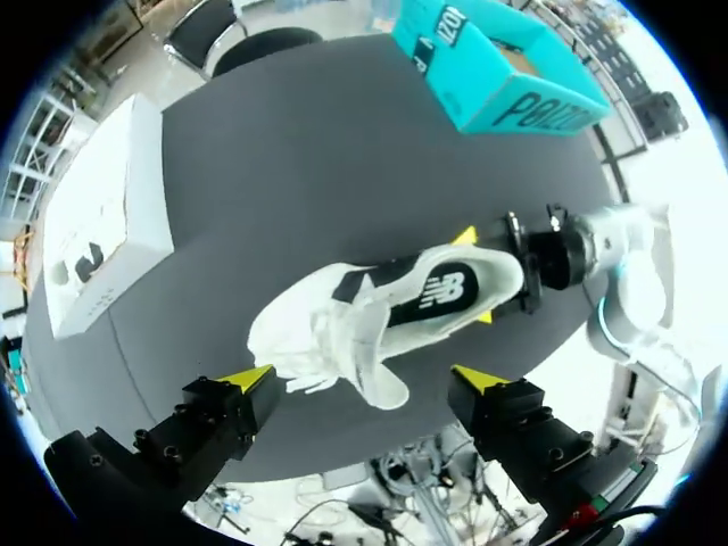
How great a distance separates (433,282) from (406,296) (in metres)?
0.070

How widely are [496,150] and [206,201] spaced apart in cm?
44.8

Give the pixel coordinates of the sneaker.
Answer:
(398, 308)

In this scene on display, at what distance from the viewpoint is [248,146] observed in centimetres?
26.9

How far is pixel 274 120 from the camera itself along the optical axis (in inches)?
10.72

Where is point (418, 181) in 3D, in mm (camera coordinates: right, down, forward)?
(71, -130, 296)

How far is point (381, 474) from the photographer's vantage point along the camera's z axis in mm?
841

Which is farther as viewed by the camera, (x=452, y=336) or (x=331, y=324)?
(x=452, y=336)

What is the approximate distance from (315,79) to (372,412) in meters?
0.508

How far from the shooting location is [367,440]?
11.69 inches

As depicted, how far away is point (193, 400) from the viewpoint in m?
0.059

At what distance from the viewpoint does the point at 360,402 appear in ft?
0.966

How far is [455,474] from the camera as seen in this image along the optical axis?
78.4 cm

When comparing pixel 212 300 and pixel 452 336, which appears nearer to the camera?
pixel 212 300

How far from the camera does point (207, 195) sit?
0.868ft

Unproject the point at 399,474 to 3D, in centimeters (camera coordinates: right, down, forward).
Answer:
(16.5, 93.0, 85.3)

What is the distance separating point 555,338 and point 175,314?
633 mm

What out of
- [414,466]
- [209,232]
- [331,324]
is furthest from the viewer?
[414,466]
